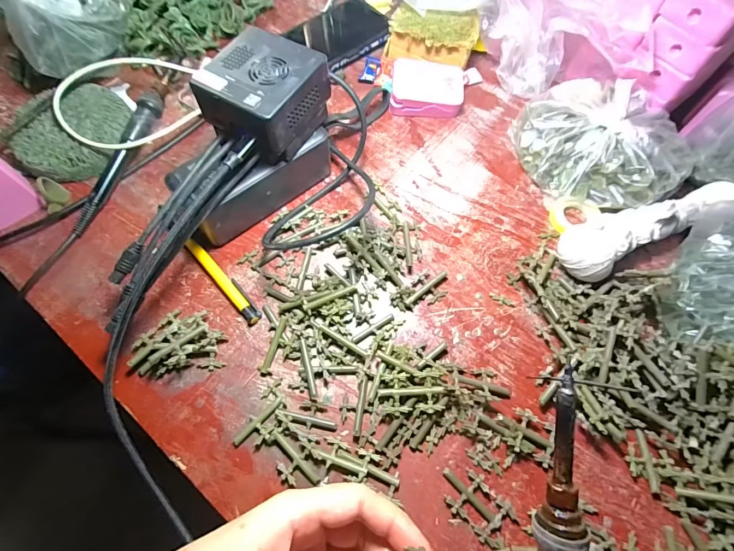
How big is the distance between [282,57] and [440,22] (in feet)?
0.663

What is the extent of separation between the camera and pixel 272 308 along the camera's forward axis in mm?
308

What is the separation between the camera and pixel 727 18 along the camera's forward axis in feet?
0.893

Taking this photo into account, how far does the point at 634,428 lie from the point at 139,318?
383 millimetres

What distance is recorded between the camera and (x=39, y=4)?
33.0 cm

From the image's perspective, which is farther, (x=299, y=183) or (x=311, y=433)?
(x=299, y=183)

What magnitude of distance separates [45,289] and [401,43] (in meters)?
0.411

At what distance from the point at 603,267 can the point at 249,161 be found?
11.22 inches

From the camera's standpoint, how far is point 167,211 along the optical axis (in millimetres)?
284

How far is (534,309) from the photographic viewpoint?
30.6 cm

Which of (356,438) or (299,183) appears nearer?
(356,438)

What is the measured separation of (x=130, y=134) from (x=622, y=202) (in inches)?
17.83

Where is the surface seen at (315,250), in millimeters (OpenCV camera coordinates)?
(-45, -22, 329)

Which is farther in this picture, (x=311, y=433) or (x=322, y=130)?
(x=322, y=130)

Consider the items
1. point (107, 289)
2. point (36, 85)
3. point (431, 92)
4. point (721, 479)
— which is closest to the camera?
point (721, 479)

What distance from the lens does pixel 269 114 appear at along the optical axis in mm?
260

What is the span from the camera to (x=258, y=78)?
27.6cm

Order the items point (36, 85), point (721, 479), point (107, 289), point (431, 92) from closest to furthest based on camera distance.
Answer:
point (721, 479) → point (107, 289) → point (431, 92) → point (36, 85)

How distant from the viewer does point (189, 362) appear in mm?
287

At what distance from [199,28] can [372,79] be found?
0.209 m

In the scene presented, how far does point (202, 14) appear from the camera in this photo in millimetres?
429

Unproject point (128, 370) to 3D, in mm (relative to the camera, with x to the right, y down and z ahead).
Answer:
(-181, 72, 286)

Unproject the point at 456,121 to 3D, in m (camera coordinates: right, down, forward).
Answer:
(0.094, -0.160, 0.392)
